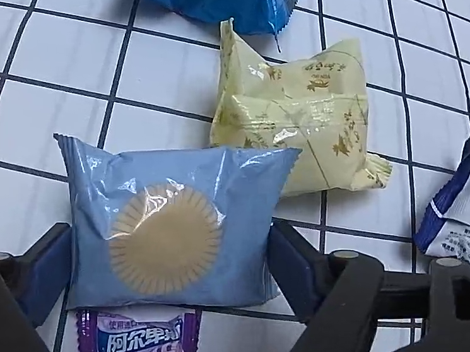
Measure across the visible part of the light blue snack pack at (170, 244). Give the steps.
Real size ≈ 4.8 cm
Endpoints: (167, 303), (176, 150)
Size in the image = √((176 - 167)² + (303 - 150)²) = 153 px
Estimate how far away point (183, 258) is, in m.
0.135
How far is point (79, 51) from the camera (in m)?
0.205
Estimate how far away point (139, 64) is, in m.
0.207
